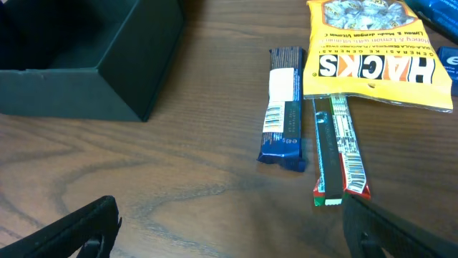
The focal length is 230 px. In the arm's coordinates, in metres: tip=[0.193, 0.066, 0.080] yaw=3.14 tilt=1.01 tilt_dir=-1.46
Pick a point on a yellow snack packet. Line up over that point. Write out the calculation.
Yellow snack packet: pixel (373, 60)
Where the gripper would land: (250, 242)
Error right in the image ≈ 0.113 m
Error up in the image ≈ 0.130 m
Image right, in the arm's axes = (cos(yaw), sin(yaw)) = (cos(3.14), sin(3.14)) = (-1.000, 0.002)
Image up, in the arm's axes = (-sin(yaw), cos(yaw)) = (-0.002, -1.000)
Move = error right × image right + error up × image up = 0.113 × (-1.000, 0.002) + 0.130 × (-0.002, -1.000) = (-0.113, -0.130) m
Target = tip + move = (0.193, 0.066) + (-0.113, -0.130) = (0.080, -0.064) m
Length of the move = √((-0.113)² + (-0.130)²) = 0.172 m
Lined up to begin with (within 0.02 m)? 0.172 ≥ 0.02, so no
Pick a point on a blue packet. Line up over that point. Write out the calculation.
Blue packet: pixel (280, 153)
Where the gripper would land: (250, 242)
Error right in the image ≈ 0.029 m
Error up in the image ≈ 0.059 m
Image right, in the arm's axes = (cos(yaw), sin(yaw)) = (cos(3.14), sin(3.14)) = (-1.000, 0.002)
Image up, in the arm's axes = (-sin(yaw), cos(yaw)) = (-0.002, -1.000)
Move = error right × image right + error up × image up = 0.029 × (-1.000, 0.002) + 0.059 × (-0.002, -1.000) = (-0.029, -0.059) m
Target = tip + move = (0.193, 0.066) + (-0.029, -0.059) = (0.164, 0.007) m
Length of the move = √((-0.029)² + (-0.059)²) = 0.066 m
Lined up to begin with (within 0.02 m)? 0.066 ≥ 0.02, so no
